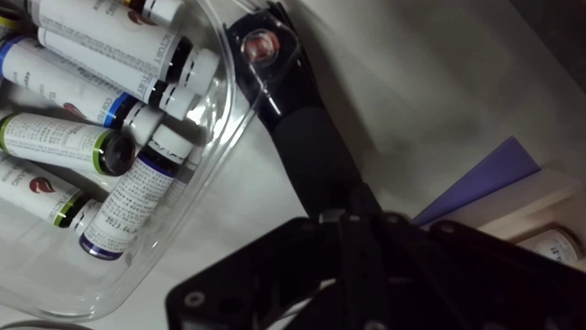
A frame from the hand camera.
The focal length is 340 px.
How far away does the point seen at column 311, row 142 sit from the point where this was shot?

15.3 cm

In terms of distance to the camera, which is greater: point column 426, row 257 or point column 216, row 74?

point column 216, row 74

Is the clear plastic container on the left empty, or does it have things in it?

It has several small labelled bottles in it.

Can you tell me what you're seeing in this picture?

My black gripper is reaching over a pale surface, with a clear plastic container of small labelled bottles on the left and a box with a purple flap on the right.

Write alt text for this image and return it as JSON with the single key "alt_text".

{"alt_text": "Wrist camera view of a black robot gripper beside a clear plastic container of small labelled bottles, with a purple-flapped box at the right"}

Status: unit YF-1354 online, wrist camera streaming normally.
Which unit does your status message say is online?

YF-1354

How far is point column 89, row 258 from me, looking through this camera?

22.3 cm

